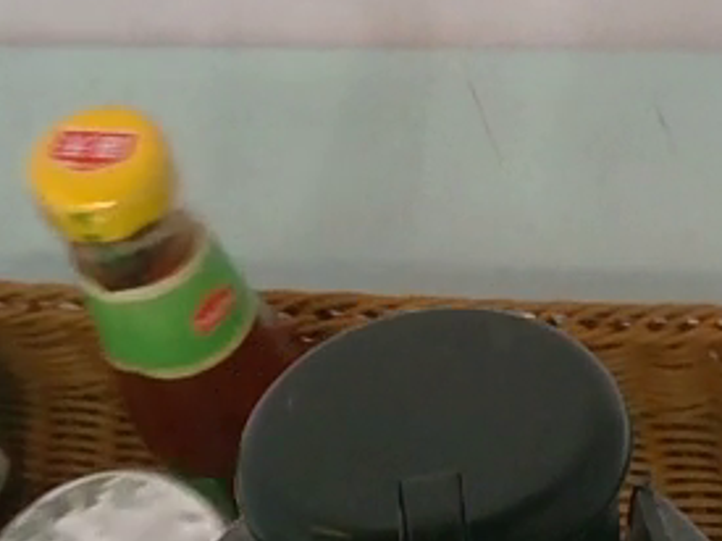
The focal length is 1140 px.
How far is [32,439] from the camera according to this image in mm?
452

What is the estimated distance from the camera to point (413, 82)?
55.7cm

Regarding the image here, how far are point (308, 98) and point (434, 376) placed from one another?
1.481 ft

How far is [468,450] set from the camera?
11.0 cm

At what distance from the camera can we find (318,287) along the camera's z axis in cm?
48.9

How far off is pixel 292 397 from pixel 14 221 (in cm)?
44.3

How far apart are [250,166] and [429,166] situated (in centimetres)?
8.3

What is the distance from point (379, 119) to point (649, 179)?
0.131 metres

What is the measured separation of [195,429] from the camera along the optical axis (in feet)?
1.043

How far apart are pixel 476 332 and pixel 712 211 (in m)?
0.385

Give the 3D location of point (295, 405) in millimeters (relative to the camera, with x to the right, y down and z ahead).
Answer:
(-7, 15, 121)

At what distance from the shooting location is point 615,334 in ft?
1.249

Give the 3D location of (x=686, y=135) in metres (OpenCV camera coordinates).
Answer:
(0.149, -0.061, 0.511)

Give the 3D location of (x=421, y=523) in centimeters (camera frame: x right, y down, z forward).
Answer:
(0.6, 2.3, 10.3)

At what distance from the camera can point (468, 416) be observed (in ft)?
0.374

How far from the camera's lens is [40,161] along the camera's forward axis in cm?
27.0

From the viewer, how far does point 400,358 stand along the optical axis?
0.124 meters
